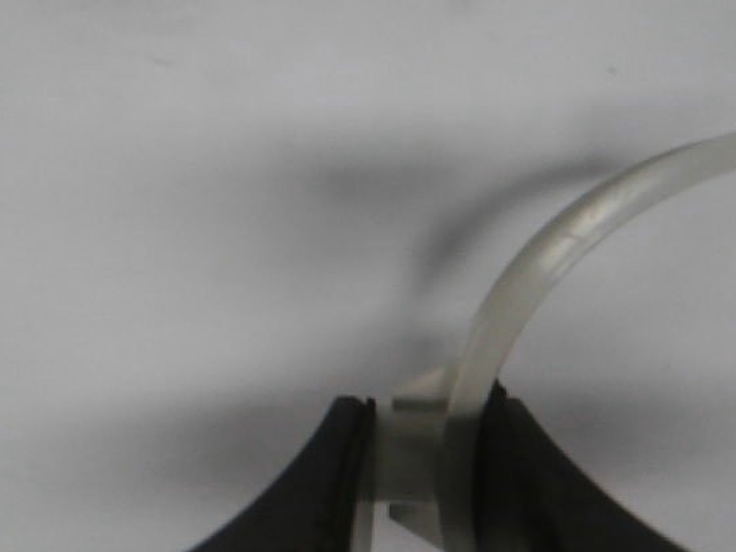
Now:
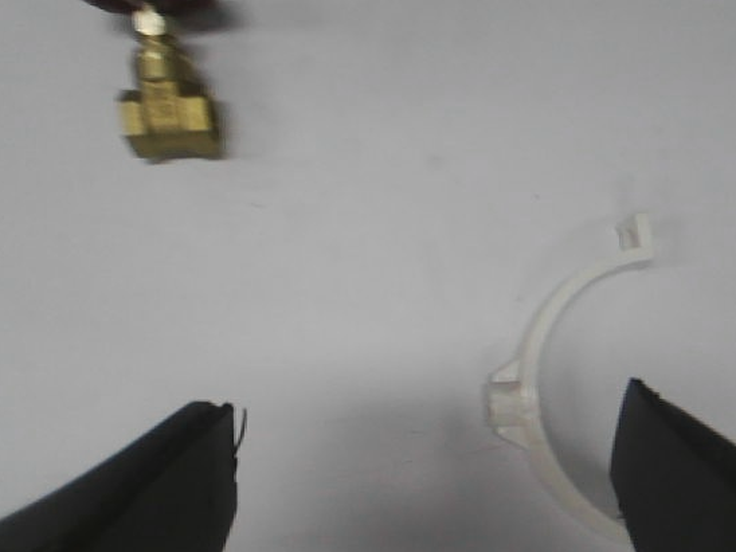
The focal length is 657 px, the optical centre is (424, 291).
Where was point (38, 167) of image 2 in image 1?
out of view
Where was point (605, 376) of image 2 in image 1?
[665, 338]
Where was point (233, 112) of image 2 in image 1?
out of view
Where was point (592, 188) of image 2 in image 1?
[680, 55]
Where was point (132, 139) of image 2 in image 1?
out of view
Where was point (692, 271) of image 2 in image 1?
out of view
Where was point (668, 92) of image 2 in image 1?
out of view
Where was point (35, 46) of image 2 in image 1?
out of view
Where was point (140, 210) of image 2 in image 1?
out of view
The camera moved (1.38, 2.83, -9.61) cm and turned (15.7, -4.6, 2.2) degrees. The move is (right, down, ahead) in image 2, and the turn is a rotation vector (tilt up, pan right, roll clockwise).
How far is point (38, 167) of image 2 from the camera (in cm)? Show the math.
Same point in image 1: out of view, so can't triangulate
Depth by eye ~ 27.8 cm
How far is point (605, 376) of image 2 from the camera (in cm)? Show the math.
Same point in image 1: (665, 338)
Lens distortion: small
Without the rotation = (665, 338) rotated by (-15.7, 4.6, -2.2) degrees = (749, 521)
Shift in y = 521 - 376 = 145 px
Pixels from centre = 521 - 291 = 230 px
Depth = (focal length * move down - pixels from centre * move ahead) / shift = (657 * 2.83 - 230 * (-9.61)) / 145 = (1859.31 - (-2210.3)) / 145 = 4069.61 / 145 = 28.1 cm
